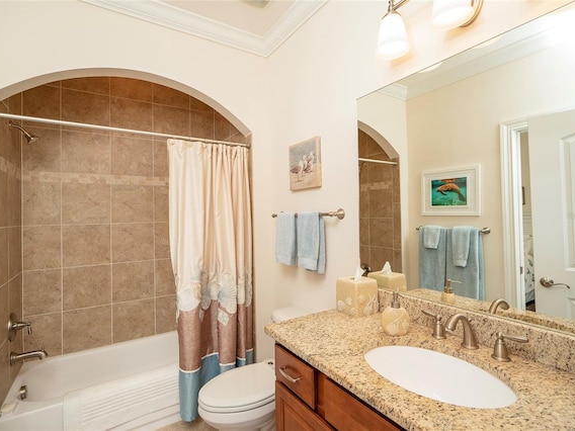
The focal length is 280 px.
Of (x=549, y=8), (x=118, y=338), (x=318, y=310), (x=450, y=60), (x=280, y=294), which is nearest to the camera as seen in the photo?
(x=549, y=8)

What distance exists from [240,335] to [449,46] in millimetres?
1959

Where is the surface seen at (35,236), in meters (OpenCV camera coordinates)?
(-1.96, 0.16, 2.14)

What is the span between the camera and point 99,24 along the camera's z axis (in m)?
1.60

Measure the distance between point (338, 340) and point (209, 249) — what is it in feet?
3.68

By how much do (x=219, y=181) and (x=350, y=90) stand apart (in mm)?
997

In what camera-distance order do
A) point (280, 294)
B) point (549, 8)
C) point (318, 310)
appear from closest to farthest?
1. point (549, 8)
2. point (318, 310)
3. point (280, 294)

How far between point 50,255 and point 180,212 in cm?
132

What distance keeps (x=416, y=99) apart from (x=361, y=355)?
1.06 meters

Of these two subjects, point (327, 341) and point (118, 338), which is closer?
point (327, 341)

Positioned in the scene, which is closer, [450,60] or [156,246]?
[450,60]

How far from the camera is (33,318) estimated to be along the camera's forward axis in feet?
6.97

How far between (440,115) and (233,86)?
144cm

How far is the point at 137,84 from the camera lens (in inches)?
101

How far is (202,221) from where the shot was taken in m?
1.81

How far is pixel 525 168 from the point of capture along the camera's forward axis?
0.94m

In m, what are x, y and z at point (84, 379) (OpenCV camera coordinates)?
(-1.61, 1.30, 2.19)

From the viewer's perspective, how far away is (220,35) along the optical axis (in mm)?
1967

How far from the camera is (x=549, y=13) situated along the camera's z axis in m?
0.87

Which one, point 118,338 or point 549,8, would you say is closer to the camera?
point 549,8

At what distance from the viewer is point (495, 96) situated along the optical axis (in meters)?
1.01

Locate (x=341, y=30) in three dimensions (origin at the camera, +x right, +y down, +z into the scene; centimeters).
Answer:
(29, -99, 152)

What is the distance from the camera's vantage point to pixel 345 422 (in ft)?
2.74
